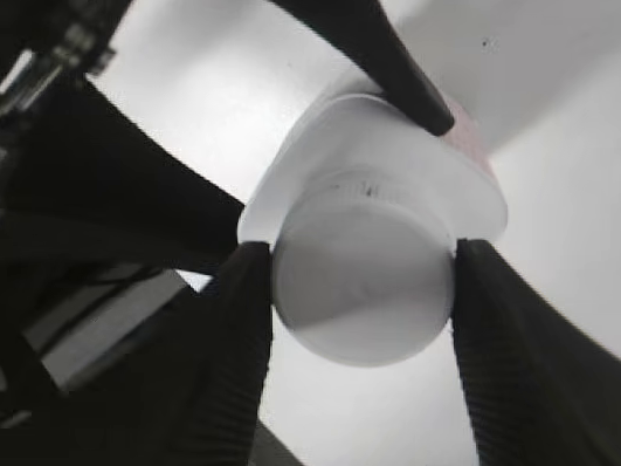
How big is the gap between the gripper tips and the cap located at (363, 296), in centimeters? 0.4
